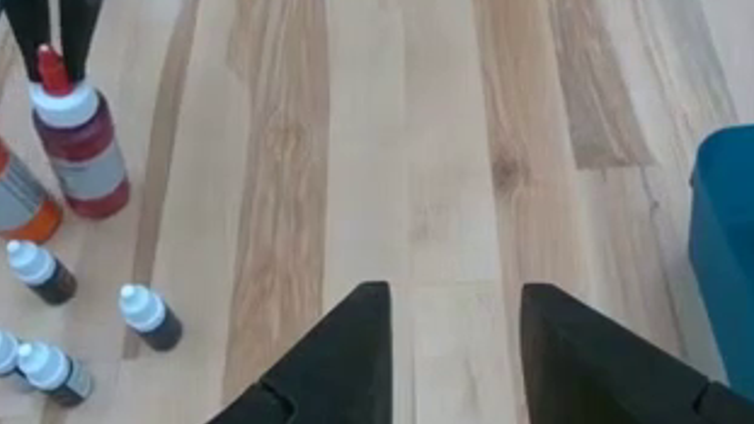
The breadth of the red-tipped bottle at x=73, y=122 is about 3.4 cm.
